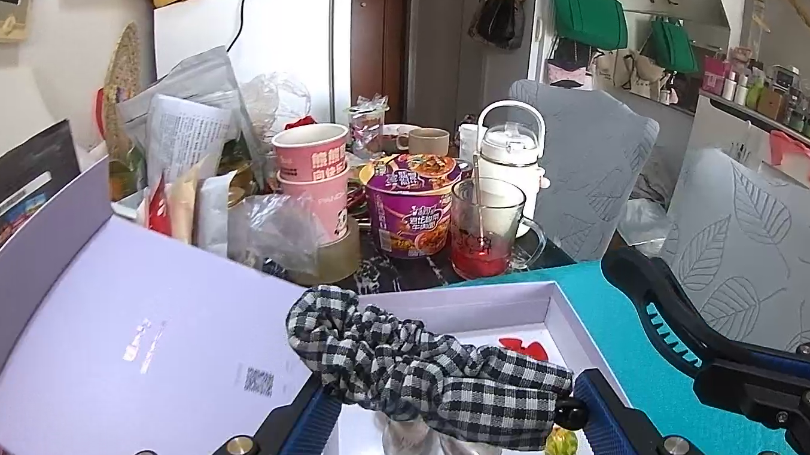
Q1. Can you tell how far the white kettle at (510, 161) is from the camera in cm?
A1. 47 centimetres

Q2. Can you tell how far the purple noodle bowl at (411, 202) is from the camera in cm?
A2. 43 centimetres

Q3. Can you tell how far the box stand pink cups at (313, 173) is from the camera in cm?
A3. 36 centimetres

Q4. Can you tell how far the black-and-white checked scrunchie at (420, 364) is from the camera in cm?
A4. 10 centimetres

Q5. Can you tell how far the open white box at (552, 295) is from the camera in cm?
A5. 36 centimetres

